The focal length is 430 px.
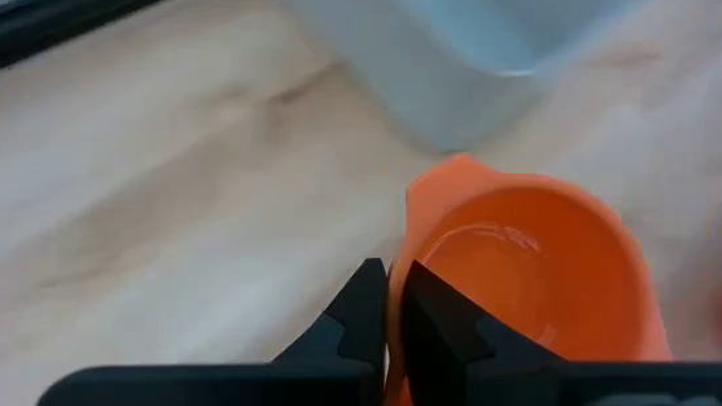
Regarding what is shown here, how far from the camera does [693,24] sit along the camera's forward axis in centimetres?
34.7

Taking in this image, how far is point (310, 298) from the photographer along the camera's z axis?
8.12 inches

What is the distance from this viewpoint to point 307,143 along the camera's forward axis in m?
0.240

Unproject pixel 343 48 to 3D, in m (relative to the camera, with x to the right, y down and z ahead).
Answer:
(-0.011, -0.092, 0.254)

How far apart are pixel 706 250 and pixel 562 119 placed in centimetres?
11.6

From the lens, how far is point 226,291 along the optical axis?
0.656 feet

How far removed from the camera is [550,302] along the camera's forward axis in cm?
12.4

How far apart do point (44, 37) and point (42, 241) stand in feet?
0.383

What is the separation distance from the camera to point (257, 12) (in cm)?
27.0

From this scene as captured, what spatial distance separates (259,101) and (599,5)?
0.203m

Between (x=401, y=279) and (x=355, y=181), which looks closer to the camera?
(x=401, y=279)

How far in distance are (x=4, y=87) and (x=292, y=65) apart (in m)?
0.154

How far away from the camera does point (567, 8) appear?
0.267m

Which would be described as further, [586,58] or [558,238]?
[586,58]

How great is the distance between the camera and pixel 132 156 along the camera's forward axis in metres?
0.217

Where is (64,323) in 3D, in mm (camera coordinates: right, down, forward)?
(-130, 52, 182)

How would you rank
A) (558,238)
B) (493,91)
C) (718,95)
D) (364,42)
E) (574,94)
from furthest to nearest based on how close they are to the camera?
(718,95) → (574,94) → (364,42) → (493,91) → (558,238)

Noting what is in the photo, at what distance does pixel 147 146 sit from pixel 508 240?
0.612 feet

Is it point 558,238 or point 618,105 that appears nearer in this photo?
point 558,238

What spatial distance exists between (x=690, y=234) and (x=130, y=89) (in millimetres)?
341

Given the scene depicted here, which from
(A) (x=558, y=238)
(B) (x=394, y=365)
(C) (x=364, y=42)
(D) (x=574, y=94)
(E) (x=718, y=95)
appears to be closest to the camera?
(B) (x=394, y=365)

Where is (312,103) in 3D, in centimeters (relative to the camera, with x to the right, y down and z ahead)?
(-2.9, -5.8, 25.0)

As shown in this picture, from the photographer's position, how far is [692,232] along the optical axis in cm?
26.6
